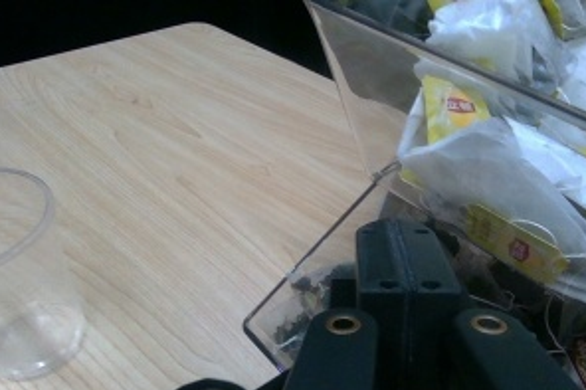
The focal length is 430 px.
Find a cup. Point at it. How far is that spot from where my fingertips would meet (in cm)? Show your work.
Where the fingertips would meet: at (381, 262), depth ~ 11.2 cm
Cup: at (6, 311), depth ~ 18.4 cm
Ahead = object depth - fingertip depth = 18.4 - 11.2 = 7.2 cm
Right of the fingertips ~ -15.6 cm
Down from the fingertips ~ 2.6 cm
Distance = sqrt(ahead**2 + right**2 + down**2) = sqrt(7.2**2 + (-15.6)**2 + 2.6**2) = 17.4 cm
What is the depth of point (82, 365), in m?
0.234
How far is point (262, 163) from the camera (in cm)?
38.7
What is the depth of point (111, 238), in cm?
30.1
